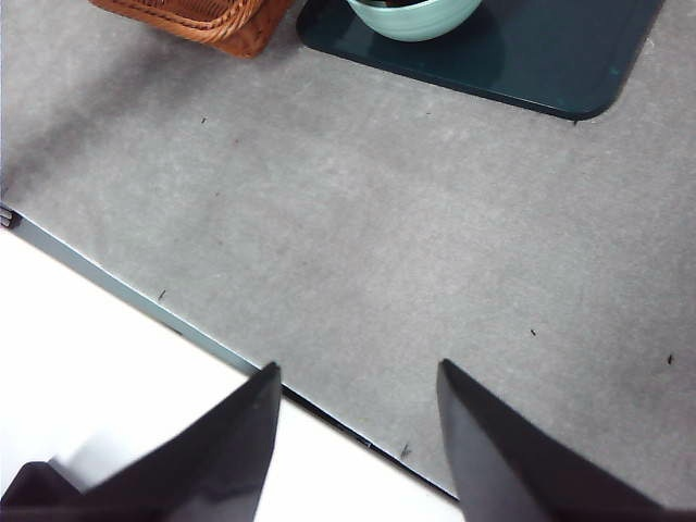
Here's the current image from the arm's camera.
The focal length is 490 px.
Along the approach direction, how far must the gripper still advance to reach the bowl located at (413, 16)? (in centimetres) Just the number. 26.0
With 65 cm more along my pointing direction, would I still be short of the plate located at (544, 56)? no
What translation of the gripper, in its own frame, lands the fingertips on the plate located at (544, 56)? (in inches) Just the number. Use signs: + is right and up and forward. +5.3, +3.2, +11.1
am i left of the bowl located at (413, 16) yes
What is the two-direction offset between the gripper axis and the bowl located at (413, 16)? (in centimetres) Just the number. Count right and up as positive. +3.8, +10.4
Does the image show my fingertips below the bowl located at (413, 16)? yes
